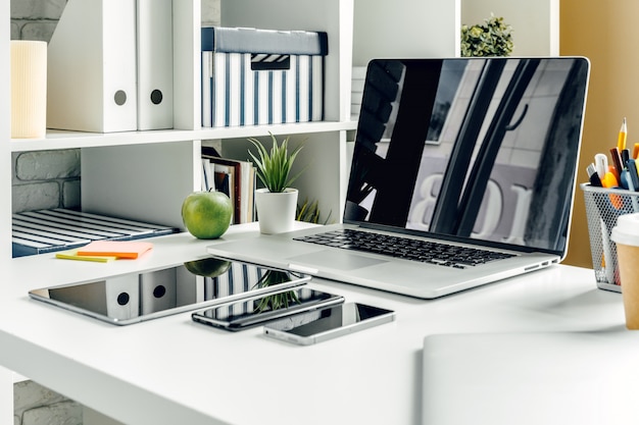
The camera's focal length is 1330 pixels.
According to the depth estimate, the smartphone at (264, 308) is 1.13 m from the camera.
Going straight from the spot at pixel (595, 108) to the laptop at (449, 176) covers 0.74 m.
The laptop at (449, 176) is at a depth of 1.36 m.
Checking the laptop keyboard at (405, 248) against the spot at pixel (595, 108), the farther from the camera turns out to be the spot at pixel (595, 108).
